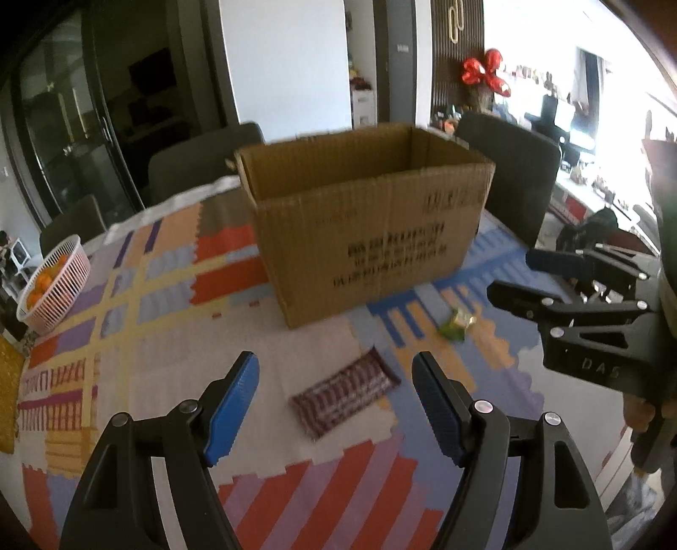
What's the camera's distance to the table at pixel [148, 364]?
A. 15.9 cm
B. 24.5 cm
B
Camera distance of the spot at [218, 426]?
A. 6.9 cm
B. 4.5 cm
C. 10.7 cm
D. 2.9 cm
A
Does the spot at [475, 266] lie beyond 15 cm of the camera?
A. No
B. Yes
B
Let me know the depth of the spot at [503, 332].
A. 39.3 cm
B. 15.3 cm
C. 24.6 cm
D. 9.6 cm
C
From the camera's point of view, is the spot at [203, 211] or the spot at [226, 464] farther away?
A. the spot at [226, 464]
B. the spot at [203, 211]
B
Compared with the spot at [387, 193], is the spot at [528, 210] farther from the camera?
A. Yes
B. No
A
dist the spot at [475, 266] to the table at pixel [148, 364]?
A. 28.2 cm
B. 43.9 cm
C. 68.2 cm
B
